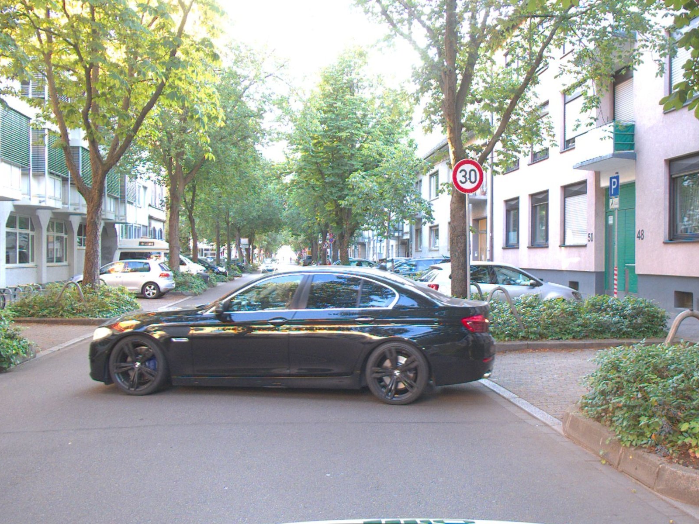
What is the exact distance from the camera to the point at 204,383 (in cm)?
800

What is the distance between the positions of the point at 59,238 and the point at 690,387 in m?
35.9

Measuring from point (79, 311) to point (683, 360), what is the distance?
1489 cm

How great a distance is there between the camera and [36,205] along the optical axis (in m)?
28.6

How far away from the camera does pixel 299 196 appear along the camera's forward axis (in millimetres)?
58195

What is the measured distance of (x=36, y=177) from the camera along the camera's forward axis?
28596 millimetres

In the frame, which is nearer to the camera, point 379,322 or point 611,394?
point 611,394

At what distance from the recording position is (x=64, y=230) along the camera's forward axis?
117ft

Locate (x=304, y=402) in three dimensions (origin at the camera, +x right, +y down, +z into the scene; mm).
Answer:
(-475, 1431, 7558)

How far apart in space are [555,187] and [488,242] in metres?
8.14

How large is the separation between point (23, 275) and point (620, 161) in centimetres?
2409

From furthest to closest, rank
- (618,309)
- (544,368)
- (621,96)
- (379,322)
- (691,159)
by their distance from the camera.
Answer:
(621,96)
(691,159)
(618,309)
(544,368)
(379,322)

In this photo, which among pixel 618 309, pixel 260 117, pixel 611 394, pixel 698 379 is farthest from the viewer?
pixel 260 117

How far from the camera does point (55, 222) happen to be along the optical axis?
34.2 meters

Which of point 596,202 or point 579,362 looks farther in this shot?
point 596,202

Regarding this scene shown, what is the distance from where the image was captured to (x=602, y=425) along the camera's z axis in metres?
5.77

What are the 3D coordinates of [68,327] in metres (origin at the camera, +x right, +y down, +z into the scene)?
(-6.43, 1.43, 16.49)

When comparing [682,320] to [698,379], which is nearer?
[698,379]

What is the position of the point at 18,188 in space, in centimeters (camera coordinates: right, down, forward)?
(-1174, -250, 2562)

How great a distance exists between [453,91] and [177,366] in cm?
688

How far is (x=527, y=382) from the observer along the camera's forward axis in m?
8.84

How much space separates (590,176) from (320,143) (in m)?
19.6

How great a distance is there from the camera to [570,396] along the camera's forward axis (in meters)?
7.83
